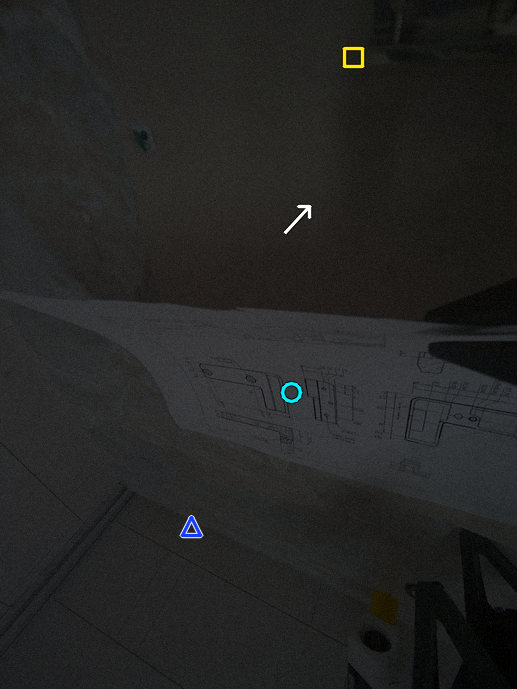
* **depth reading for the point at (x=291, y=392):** 20 cm
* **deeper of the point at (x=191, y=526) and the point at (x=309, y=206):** the point at (x=191, y=526)
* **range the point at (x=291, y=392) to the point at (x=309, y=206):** 12 cm
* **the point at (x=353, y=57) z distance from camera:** 9 cm
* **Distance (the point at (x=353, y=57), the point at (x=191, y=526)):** 69 cm
